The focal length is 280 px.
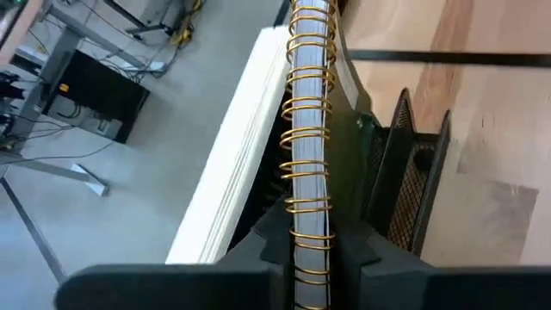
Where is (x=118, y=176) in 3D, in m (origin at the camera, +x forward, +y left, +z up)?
(2.174, 1.251, -0.138)

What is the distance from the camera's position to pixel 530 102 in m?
0.196

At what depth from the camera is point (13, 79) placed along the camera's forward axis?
1970 millimetres

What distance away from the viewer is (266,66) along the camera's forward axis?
136mm

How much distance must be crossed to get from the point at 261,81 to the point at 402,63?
18.2 centimetres

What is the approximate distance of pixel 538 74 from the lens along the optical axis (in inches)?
7.83

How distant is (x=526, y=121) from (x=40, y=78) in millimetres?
2698

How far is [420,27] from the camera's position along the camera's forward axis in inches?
10.25

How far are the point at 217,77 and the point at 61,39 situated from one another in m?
1.262

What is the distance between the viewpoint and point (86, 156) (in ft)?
8.092

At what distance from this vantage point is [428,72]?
24.3 cm

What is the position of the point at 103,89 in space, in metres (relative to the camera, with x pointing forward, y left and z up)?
(2.043, 1.287, 0.506)

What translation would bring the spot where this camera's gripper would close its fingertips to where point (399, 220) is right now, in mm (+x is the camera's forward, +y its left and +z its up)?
(98, -81, -27)

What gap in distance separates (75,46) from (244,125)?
2.633 meters

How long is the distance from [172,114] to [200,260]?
6.885 feet

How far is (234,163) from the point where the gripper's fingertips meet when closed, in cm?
4.1

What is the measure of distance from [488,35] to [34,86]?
2.655 m

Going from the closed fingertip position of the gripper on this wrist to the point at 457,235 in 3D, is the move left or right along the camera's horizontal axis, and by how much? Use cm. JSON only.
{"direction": "right", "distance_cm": 11.6}

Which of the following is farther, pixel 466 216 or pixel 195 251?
pixel 466 216

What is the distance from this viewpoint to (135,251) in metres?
1.777

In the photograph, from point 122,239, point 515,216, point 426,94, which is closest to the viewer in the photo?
point 515,216

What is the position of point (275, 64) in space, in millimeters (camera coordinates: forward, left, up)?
(133, 1, 45)

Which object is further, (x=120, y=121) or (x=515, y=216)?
(x=120, y=121)

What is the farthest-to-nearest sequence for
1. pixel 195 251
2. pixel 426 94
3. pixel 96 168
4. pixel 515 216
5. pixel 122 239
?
pixel 96 168, pixel 122 239, pixel 426 94, pixel 515 216, pixel 195 251

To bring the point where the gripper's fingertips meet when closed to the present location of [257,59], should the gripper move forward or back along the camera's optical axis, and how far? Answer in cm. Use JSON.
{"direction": "forward", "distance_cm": 3.1}

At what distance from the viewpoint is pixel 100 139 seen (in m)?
2.390
